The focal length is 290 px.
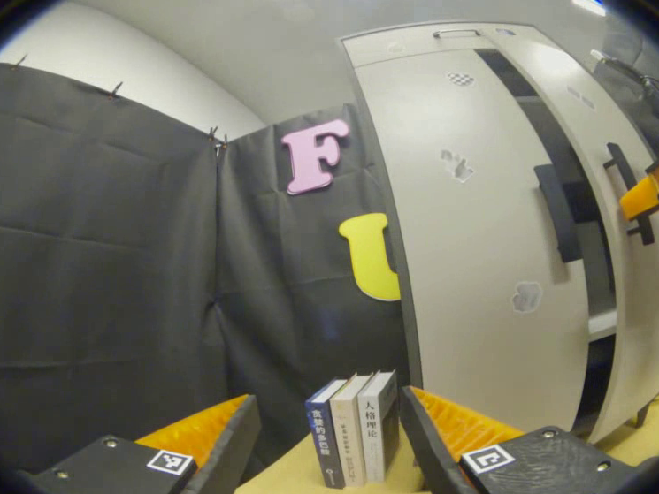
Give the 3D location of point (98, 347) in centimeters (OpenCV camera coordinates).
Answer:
(-66.3, 31.5, 55.8)

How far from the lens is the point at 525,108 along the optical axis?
313mm

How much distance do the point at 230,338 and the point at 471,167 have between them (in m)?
1.030

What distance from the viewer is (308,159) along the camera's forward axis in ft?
3.558

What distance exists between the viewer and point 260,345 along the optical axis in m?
0.985

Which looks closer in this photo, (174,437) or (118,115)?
(174,437)

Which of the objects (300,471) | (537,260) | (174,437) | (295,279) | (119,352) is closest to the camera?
(174,437)

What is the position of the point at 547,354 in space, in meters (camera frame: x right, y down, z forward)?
(0.306, 0.166, 0.281)

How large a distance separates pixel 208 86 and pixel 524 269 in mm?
2489

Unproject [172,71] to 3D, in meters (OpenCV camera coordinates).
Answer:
(-1.136, -1.487, 1.447)

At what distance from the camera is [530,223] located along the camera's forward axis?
12.60 inches

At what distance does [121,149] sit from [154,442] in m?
1.109

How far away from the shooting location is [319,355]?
36.46 inches

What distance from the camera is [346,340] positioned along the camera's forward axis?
90.5 cm

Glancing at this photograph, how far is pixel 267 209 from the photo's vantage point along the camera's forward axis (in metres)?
1.091

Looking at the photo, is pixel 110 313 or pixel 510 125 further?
pixel 110 313

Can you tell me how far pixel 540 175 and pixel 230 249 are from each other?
1.041m

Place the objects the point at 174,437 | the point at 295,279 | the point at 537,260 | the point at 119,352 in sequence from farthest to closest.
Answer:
the point at 295,279 > the point at 119,352 > the point at 537,260 > the point at 174,437

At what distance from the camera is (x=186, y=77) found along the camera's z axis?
1.579 metres

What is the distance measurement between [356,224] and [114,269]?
808mm

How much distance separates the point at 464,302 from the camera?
34.6cm

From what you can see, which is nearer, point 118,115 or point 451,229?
point 451,229

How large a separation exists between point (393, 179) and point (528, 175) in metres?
0.210
